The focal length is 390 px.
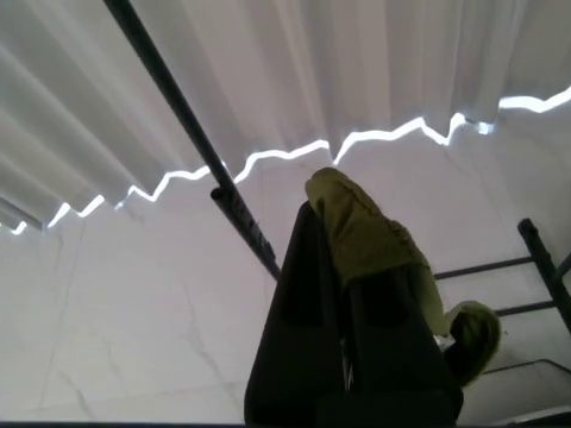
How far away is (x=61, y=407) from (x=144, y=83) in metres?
1.07

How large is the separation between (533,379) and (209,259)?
102.9cm

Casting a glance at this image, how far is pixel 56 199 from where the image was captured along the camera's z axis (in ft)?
5.36

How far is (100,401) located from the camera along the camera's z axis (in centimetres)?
122.9

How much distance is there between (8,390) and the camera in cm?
132.3

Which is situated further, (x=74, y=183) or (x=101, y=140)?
(x=74, y=183)

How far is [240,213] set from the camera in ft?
2.17

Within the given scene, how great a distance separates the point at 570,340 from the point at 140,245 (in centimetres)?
144.3

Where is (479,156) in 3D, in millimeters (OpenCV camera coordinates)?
(705, -209, 1380)

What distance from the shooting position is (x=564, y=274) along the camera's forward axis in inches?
39.84

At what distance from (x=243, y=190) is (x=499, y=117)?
40.07 inches

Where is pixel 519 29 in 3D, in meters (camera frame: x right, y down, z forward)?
(0.708, -0.561, 1.147)

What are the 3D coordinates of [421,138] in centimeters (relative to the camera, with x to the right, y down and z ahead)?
(52.6, -29.1, 148.1)

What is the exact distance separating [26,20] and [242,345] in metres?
1.09

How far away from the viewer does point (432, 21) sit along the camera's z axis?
1119mm

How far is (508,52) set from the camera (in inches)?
45.78

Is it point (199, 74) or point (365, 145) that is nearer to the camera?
point (199, 74)

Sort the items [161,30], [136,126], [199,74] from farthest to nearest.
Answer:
[136,126] → [199,74] → [161,30]

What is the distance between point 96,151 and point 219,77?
56.3cm

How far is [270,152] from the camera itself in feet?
5.20

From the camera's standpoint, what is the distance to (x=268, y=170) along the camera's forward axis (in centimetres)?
157.2

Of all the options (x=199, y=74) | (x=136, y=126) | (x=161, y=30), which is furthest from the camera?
(x=136, y=126)

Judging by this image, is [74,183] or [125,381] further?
[74,183]
